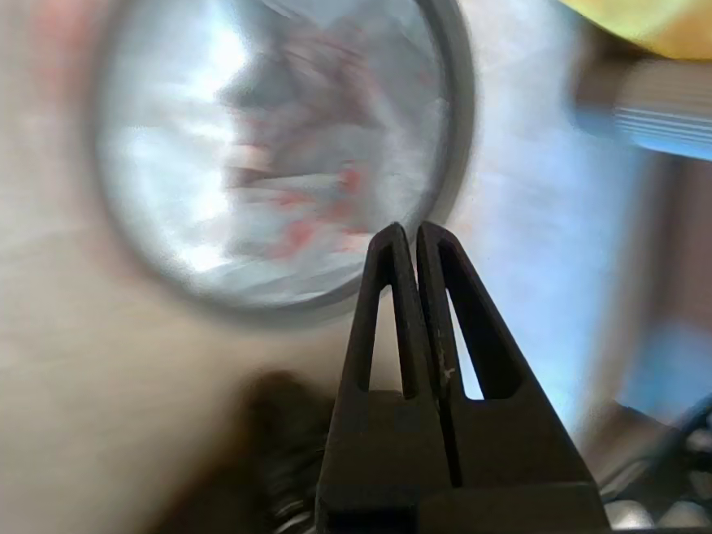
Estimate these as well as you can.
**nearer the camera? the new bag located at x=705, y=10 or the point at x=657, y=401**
new bag located at x=705, y=10

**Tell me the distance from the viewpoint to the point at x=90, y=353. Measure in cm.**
56.2

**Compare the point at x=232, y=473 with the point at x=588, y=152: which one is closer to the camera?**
point at x=232, y=473

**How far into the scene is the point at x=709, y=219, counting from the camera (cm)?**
108.5

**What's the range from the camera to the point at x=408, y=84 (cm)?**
37.4

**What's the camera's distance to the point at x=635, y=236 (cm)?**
115.2

